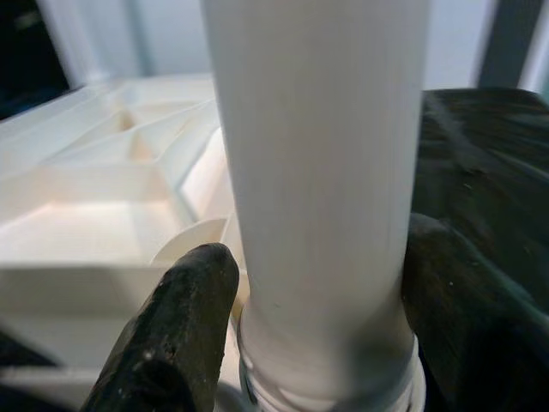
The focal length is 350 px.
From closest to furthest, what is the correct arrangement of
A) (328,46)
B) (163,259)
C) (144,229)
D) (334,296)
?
(328,46)
(334,296)
(163,259)
(144,229)

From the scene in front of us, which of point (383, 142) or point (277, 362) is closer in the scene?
point (383, 142)

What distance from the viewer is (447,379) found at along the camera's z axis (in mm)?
68

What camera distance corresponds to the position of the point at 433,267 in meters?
0.072

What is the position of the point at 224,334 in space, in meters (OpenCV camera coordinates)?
(-0.013, 0.033, 0.085)

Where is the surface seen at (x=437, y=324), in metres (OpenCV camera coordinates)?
(0.032, 0.024, 0.067)

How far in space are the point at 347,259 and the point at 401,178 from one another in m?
0.018

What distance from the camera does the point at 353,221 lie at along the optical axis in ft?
0.206

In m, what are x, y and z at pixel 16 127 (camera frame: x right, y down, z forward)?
(-0.196, -0.056, 0.260)

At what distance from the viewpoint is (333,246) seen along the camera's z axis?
6.5 cm

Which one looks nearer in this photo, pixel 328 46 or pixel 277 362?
pixel 328 46

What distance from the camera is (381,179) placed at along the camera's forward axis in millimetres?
61

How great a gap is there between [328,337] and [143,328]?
0.040 meters

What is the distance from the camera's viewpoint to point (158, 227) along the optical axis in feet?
0.821

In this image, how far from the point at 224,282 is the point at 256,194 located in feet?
0.103

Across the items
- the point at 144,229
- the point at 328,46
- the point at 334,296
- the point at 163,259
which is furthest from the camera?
the point at 144,229

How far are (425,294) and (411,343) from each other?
22 millimetres

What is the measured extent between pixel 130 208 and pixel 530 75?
0.651m

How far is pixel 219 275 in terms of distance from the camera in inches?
3.36

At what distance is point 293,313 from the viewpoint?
0.077 metres

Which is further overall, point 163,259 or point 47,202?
point 47,202

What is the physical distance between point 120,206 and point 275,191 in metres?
0.240

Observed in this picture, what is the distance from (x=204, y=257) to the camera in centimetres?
8.7
